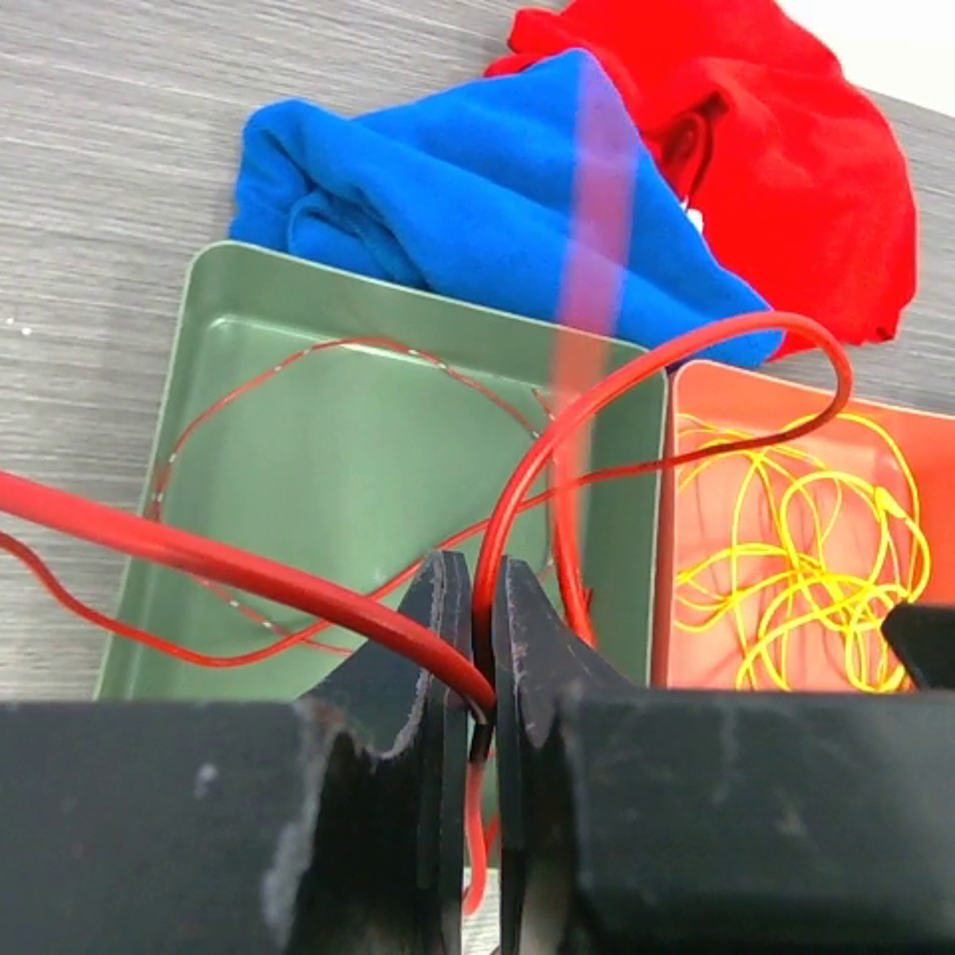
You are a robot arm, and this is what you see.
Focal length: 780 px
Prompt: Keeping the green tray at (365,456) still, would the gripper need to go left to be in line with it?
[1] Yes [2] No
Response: 1

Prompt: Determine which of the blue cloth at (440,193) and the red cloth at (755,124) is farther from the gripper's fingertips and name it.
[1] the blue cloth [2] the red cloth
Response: 2

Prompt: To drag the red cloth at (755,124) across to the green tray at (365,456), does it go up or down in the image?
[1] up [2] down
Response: 2

